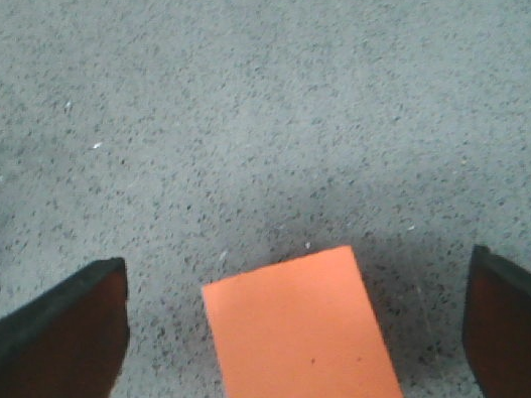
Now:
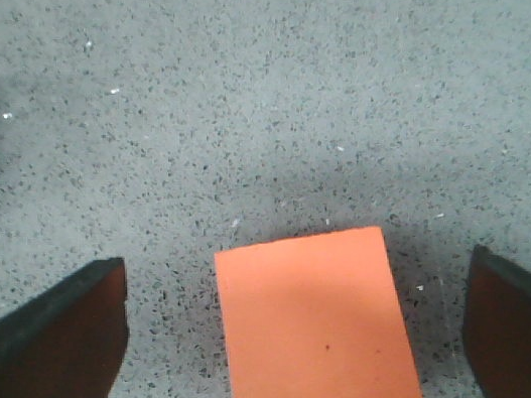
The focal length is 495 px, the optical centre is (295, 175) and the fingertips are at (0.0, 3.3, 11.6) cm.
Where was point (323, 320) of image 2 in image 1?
[307, 337]
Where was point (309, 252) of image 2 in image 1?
[289, 275]
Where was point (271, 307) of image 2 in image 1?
[258, 330]
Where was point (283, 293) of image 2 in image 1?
[268, 316]
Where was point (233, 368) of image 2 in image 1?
[228, 390]
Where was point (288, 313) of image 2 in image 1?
[274, 334]
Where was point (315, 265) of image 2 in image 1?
[295, 287]
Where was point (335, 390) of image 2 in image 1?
out of view
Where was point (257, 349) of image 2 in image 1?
[249, 369]
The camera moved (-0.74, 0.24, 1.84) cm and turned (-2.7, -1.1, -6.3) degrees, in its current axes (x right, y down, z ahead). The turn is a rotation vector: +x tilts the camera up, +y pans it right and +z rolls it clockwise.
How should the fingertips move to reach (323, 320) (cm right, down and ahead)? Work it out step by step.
Same point in image 1: (307, 337)
Lens distortion: small
Corrected for the turn = (307, 337) rotated by (2.7, 1.1, 6.3) degrees = (300, 312)
Shift in x = 300 - 323 = -23 px
Pixels from centre = 300 - 295 = 5 px
Depth = (focal length * move right - pixels from centre * move ahead) / shift = (495 * (-0.74) - 5 * 1.84) / (-23) = (-366.3 - 9.2) / (-23) = -375.5 / (-23) = 16.3 cm
Right of the camera = (x - centre x) * depth / focal length = (323 - 295) * 16.3 / 495 = 0.9 cm
Down from the camera = (y - centre y) * depth / focal length = (320 - 175) * 16.3 / 495 = 4.8 cm
Offset = (right, down, depth) - fingertips = (0.9, 4.8, 16.3) - (0.0, 3.3, 11.6) = (0.9, 1.5, 4.7) cm
Is that point where the fingertips would close? no
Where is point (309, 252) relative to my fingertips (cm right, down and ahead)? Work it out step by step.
Same point in image 1: (289, 275)
Lens distortion: small
Corrected for the turn = (289, 275) rotated by (2.7, 1.1, 6.3) degrees = (289, 250)
Shift in x = 289 - 309 = -20 px
Pixels from centre = 289 - 295 = -6 px
Depth = (focal length * move right - pixels from centre * move ahead) / shift = (495 * (-0.74) - (-6) * 1.84) / (-20) = (-366.3 - (-11.04)) / (-20) = -355.26 / (-20) = 17.8 cm
Right of the camera = (x - centre x) * depth / focal length = (309 - 295) * 17.8 / 495 = 0.5 cm
Down from the camera = (y - centre y) * depth / focal length = (252 - 175) * 17.8 / 495 = 2.8 cm
Offset = (right, down, depth) - fingertips = (0.5, 2.8, 17.8) - (0.0, 3.3, 11.6) = (0.5, -0.5, 6.2) cm
Is that point where the fingertips would close? no
